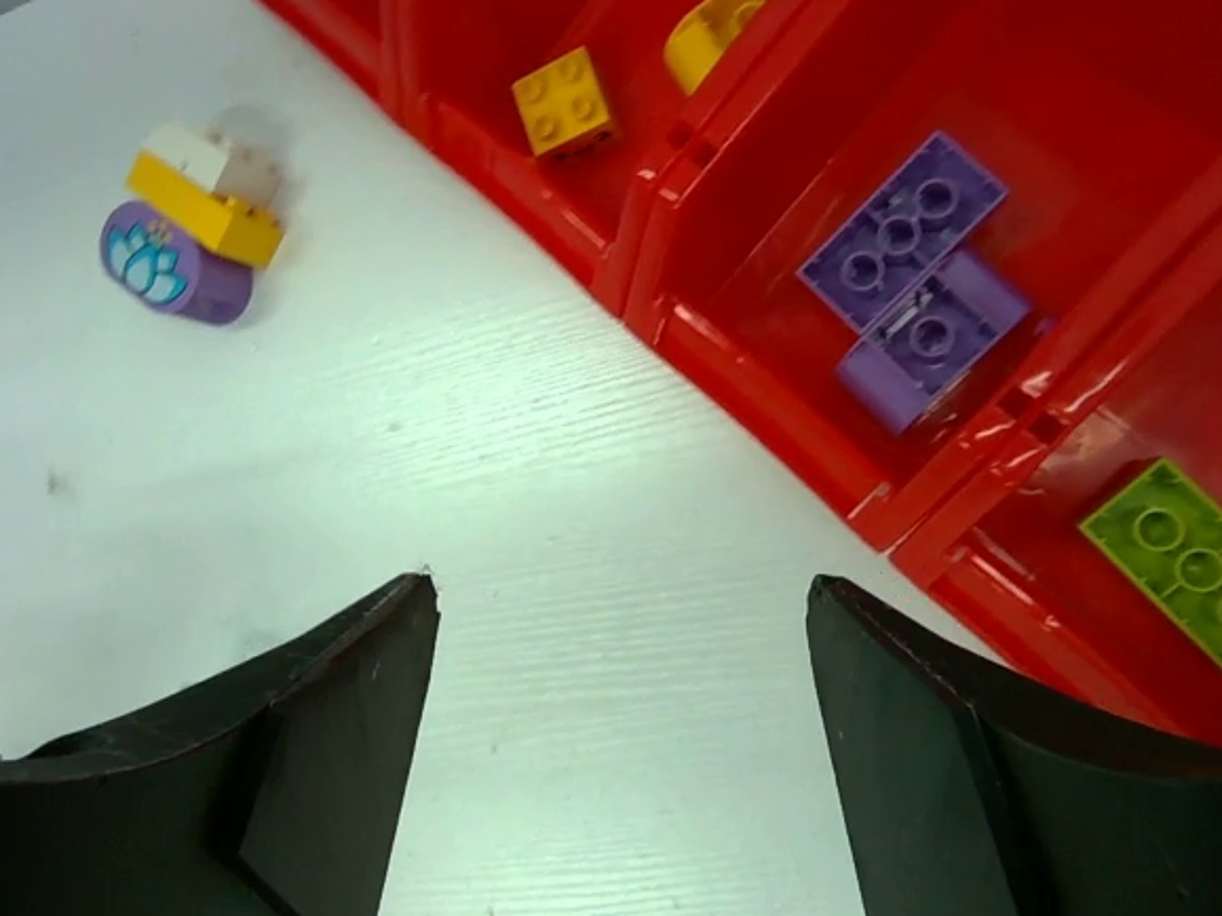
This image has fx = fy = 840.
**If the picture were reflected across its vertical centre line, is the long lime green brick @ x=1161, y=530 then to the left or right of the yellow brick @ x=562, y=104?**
left

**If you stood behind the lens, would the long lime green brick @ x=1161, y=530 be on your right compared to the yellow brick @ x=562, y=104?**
yes

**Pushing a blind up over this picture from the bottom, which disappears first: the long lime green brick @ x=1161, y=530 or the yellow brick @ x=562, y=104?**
the long lime green brick

